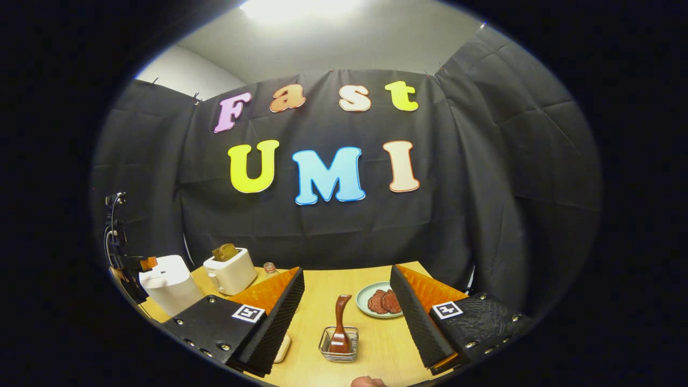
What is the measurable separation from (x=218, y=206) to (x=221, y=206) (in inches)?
0.99

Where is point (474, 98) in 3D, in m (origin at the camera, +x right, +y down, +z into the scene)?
(0.713, -0.616, 0.599)

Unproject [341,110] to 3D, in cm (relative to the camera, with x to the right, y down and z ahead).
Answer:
(-2.2, -56.1, 88.3)

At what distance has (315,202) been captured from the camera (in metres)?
0.856

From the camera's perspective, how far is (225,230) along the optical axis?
82.9 cm

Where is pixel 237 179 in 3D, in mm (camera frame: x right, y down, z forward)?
(-612, -112, 841)

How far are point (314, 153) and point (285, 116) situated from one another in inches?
13.24

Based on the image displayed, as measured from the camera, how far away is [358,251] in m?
0.844

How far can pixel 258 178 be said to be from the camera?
33.56 inches

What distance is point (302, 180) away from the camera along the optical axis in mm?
858

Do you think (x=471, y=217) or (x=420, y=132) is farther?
(x=420, y=132)

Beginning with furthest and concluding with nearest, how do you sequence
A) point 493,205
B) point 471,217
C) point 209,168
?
point 209,168, point 471,217, point 493,205

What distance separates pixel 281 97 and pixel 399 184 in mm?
934

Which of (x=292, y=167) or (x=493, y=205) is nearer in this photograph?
(x=493, y=205)

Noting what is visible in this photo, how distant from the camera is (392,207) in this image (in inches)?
33.33

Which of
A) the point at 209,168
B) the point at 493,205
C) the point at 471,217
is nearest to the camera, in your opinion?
the point at 493,205

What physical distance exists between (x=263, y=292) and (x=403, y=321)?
17.97 inches

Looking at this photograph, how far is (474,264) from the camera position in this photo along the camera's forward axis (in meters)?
0.583

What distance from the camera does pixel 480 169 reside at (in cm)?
62.0

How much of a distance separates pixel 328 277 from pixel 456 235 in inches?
25.35

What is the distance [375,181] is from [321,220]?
1.143 ft

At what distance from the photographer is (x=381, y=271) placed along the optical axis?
67.5cm
